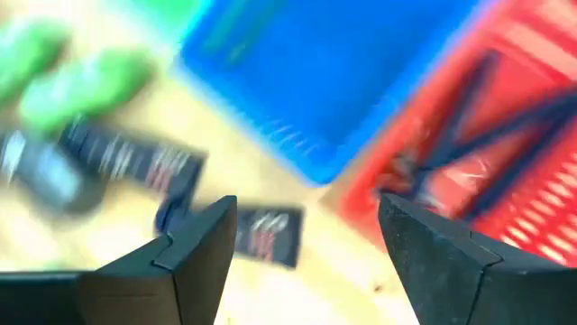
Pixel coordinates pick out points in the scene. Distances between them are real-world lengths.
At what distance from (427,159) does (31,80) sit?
1.001ft

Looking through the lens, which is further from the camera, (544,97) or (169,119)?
(169,119)

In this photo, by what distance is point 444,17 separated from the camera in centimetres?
18.6

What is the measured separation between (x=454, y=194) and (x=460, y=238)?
138 mm

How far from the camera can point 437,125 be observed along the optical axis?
0.19m

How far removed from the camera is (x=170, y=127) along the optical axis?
0.758 feet

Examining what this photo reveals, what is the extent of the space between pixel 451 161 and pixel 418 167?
0.02 meters

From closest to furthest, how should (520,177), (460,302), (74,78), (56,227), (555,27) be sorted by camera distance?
(460,302) < (555,27) < (520,177) < (74,78) < (56,227)

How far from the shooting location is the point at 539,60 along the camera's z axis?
0.17 m

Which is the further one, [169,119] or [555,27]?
[169,119]

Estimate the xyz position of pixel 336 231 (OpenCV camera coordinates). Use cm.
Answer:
(3.6, 5.0, 21.4)

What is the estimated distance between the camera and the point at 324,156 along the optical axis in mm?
166

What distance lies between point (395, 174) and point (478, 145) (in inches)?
2.05

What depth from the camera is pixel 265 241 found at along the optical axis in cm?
21.5

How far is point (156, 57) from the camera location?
0.23m

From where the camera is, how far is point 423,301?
0.290 feet

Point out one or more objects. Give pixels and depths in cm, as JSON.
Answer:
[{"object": "dark tubes", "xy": [266, 232], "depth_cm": 21.5}]

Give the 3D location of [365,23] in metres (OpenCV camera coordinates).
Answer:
(0.052, -0.093, 0.195)
